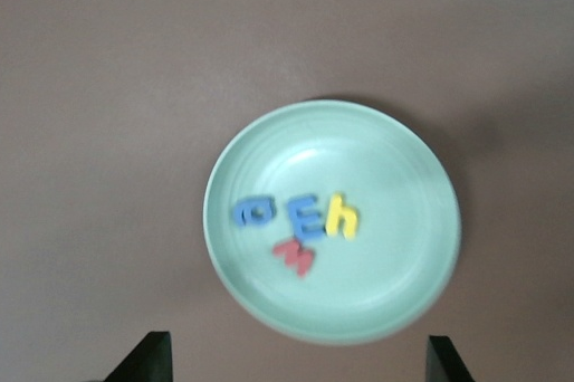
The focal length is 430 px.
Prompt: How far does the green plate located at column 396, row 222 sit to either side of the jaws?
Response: The off-center distance of the green plate located at column 396, row 222 from the gripper centerline is 0.066m right.

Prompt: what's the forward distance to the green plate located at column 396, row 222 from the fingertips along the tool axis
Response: In the gripper's forward direction, the gap from the tips to the green plate located at column 396, row 222 measures 0.187m.

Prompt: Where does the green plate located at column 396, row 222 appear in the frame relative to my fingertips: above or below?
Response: The green plate located at column 396, row 222 appears above the fingertips in the frame.

